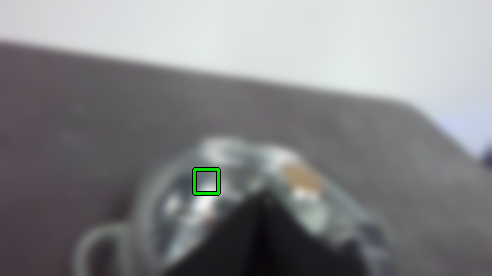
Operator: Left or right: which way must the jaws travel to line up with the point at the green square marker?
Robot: left
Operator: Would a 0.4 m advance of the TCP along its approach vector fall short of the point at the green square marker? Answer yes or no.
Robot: no
